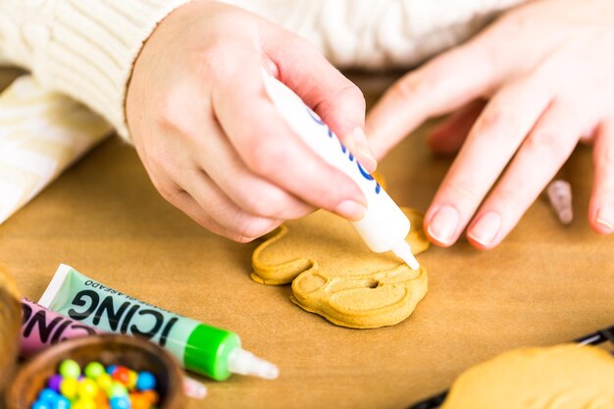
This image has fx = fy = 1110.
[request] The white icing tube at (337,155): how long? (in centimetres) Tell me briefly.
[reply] 10.6 centimetres or so.
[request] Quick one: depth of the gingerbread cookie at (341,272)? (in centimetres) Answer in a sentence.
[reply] The depth is 51.8 centimetres.
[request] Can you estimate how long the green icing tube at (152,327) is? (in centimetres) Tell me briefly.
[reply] 10.3 centimetres or so.
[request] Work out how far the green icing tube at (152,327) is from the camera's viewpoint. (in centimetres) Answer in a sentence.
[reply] It's roughly 46.8 centimetres from the lens.
